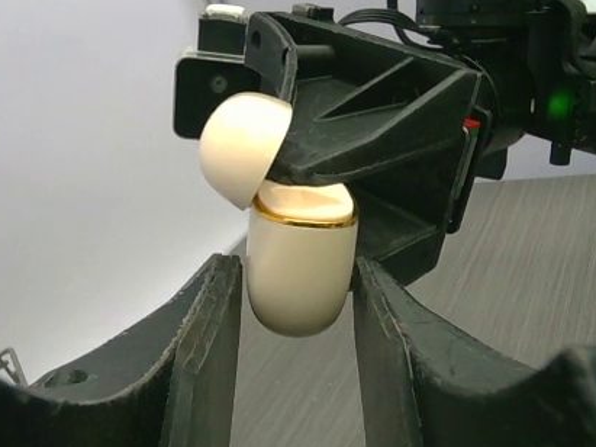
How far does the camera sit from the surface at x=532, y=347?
Approximately 0.524 meters

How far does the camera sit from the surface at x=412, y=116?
Approximately 0.164 meters

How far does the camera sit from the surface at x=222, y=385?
Approximately 0.116 meters

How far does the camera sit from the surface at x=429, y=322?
Approximately 0.098 meters

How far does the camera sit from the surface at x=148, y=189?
Approximately 0.867 meters

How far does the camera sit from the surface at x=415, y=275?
Approximately 0.208 meters

